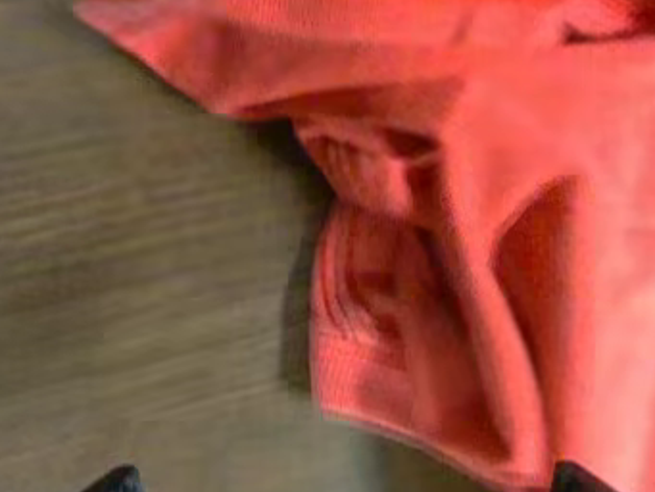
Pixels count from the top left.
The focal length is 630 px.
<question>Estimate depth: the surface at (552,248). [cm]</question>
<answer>It's 14 centimetres away.</answer>
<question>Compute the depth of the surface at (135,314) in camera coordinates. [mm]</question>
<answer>I'd estimate 153 millimetres.</answer>
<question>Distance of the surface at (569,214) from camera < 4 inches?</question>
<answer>no</answer>
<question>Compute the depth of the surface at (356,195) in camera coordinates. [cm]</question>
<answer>Roughly 15 centimetres.</answer>
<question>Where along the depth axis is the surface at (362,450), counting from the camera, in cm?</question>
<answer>Somewhere near 16 centimetres.</answer>
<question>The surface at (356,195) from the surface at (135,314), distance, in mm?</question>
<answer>They're about 61 millimetres apart.</answer>
